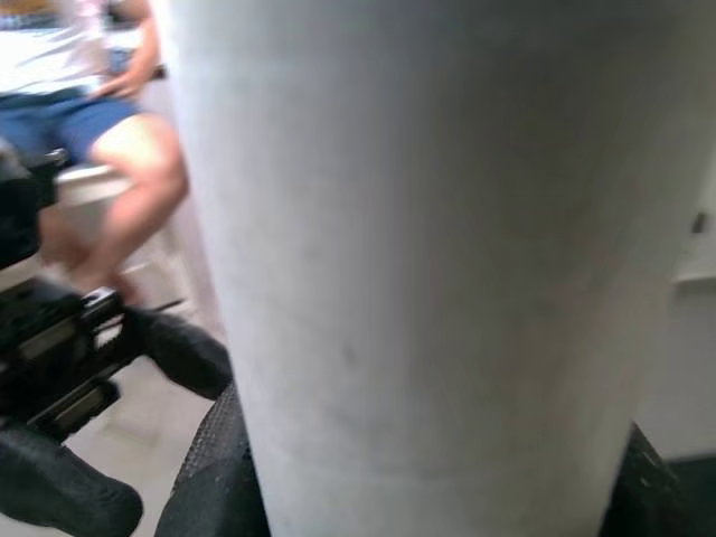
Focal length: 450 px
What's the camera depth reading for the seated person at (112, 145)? 34.7 inches
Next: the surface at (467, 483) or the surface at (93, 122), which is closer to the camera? the surface at (467, 483)
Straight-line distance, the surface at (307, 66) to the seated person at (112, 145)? 39.3 inches
